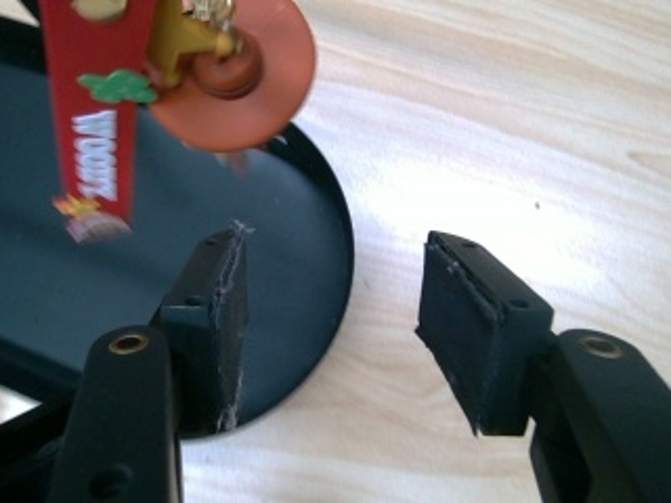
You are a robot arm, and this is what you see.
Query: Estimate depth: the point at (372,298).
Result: Around 8.4 inches.
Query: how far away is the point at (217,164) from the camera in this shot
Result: It's 8.7 inches away.
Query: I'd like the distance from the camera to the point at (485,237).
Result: Depth: 8.7 inches.
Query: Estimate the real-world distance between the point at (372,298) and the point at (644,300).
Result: Estimated: 4.8 inches.
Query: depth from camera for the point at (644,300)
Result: Depth: 8.5 inches.
